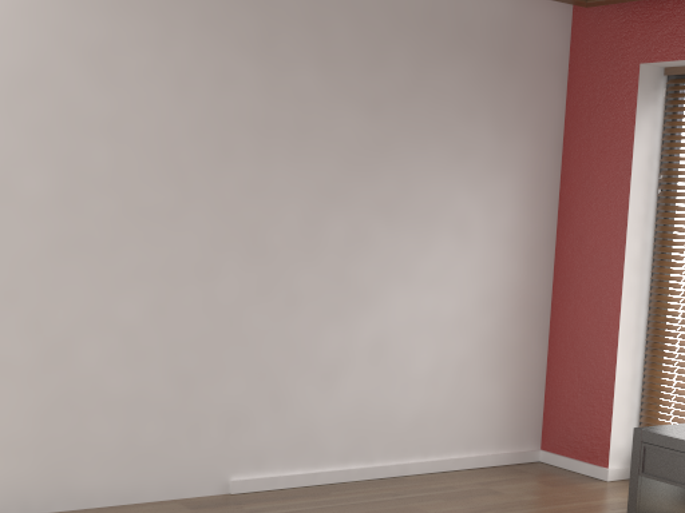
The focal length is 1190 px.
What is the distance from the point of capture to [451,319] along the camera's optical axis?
19.5ft

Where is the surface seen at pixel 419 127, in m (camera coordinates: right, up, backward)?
(0.37, 0.62, -5.74)

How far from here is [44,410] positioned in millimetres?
4785

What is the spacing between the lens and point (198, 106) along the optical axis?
5077 millimetres

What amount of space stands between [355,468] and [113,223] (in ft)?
5.55

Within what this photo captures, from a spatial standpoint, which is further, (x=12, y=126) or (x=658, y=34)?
(x=658, y=34)

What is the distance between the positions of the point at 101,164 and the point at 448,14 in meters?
1.93

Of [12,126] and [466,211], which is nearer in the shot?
[12,126]

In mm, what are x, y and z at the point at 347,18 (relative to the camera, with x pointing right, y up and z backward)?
(24, 1083, -5464)

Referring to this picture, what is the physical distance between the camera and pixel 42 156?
4718 millimetres

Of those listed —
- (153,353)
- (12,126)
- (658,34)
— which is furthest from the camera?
(658,34)

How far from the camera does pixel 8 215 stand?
4.66m

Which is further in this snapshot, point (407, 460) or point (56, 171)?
point (407, 460)

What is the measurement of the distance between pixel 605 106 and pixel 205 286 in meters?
2.30

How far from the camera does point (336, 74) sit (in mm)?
5453

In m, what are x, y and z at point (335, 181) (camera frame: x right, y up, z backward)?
(-0.03, 0.35, -5.49)

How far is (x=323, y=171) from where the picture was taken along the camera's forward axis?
5.45m

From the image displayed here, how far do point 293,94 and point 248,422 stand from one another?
58.3 inches

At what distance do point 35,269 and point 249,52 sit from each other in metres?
1.31

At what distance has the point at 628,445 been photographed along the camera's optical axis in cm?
600

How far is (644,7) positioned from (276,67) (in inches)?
74.9

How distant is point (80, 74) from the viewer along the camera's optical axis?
188 inches

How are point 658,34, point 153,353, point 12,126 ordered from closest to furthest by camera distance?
point 12,126 < point 153,353 < point 658,34
